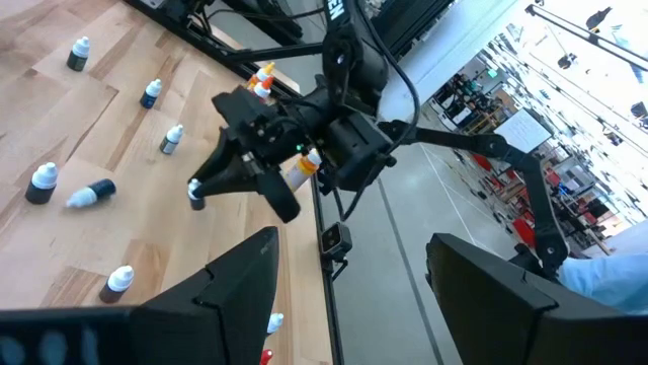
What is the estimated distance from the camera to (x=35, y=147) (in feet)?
1.104

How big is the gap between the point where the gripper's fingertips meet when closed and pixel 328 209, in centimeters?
49.7

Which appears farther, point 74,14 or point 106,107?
point 74,14

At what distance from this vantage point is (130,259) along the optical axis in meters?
0.325

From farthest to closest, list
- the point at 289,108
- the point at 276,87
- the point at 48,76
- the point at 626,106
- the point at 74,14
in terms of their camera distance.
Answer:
the point at 626,106 > the point at 276,87 > the point at 74,14 > the point at 48,76 > the point at 289,108

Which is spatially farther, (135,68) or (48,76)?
(135,68)

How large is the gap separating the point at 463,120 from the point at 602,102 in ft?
5.213

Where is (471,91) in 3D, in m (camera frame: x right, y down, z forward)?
(2.087, -1.357, 4.708)

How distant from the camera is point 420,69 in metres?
3.577

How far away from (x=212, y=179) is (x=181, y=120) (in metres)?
0.204

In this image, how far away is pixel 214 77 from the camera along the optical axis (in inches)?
25.47

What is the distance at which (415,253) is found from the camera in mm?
2391

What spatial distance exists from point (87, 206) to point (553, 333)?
395mm

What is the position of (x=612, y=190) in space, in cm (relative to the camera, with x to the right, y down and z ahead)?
(331.8, 4.8, 376.9)

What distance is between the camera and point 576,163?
401.0 cm

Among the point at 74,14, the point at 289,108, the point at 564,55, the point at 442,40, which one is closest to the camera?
the point at 289,108

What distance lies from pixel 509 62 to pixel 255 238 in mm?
5324

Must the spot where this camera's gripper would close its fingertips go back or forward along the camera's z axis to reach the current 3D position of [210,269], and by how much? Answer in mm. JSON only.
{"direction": "back", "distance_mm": 36}

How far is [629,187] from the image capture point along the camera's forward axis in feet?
12.096

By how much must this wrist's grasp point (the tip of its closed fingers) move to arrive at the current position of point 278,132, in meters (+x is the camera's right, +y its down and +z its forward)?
(-0.057, -0.071, 0.212)

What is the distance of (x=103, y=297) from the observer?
0.288 metres

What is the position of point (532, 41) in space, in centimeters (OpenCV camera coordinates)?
(272.1, -191.7, 429.9)

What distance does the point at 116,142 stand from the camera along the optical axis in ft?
1.328

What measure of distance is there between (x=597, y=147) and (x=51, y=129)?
501.8cm

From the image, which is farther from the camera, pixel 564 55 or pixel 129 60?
pixel 564 55

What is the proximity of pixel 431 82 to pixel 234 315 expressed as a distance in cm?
392.1

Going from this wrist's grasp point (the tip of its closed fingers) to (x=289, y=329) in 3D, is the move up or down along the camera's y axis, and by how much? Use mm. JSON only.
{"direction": "down", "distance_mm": 150}
